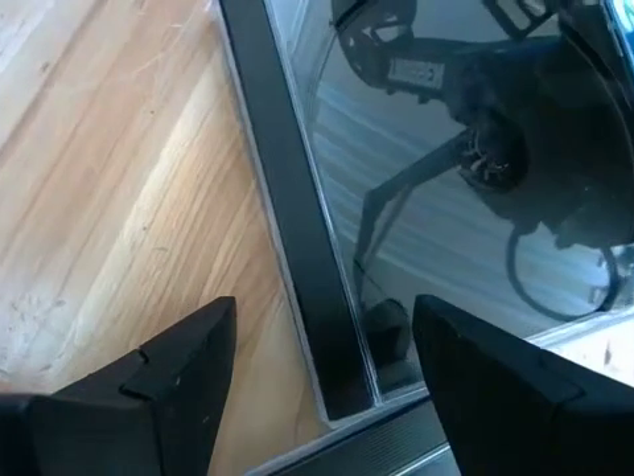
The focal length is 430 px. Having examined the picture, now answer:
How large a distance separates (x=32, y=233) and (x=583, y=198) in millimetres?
175

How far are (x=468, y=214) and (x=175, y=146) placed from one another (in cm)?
9.4

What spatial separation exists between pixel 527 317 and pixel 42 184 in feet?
0.485

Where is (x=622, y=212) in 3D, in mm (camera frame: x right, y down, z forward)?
(111, -9, 161)

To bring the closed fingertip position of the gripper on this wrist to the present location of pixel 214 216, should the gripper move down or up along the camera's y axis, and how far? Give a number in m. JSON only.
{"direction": "up", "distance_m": 0.027}

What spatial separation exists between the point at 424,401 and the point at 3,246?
11.8 centimetres

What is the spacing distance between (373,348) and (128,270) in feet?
0.230

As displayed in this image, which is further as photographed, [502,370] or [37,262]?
[37,262]

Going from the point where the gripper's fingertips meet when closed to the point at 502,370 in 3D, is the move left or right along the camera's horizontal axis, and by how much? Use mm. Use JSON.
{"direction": "right", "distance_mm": 27}

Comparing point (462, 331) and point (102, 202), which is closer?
point (462, 331)

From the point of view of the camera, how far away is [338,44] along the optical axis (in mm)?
138

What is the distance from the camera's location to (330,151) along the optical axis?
129mm

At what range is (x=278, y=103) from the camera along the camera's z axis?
12.7 cm

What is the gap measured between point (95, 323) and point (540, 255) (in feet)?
0.452

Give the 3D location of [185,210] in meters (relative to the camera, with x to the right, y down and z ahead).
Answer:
(-0.037, -0.008, 0.119)

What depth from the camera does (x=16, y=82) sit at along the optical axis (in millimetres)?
110

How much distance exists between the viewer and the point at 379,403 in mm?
119

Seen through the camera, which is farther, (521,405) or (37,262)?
(37,262)

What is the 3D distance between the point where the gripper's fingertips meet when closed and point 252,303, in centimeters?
2.3

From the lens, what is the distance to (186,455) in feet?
0.230

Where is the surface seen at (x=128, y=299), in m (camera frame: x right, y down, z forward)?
(-0.049, 0.016, 0.107)

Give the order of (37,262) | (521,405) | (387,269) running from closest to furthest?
(521,405) < (37,262) < (387,269)

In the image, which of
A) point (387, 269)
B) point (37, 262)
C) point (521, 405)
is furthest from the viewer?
point (387, 269)

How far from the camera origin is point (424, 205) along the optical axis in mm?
136

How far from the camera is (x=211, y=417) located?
0.084 m

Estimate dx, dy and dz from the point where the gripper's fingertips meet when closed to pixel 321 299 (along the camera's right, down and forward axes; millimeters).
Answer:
(-2, -3, 10)

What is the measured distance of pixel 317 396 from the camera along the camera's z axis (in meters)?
0.116
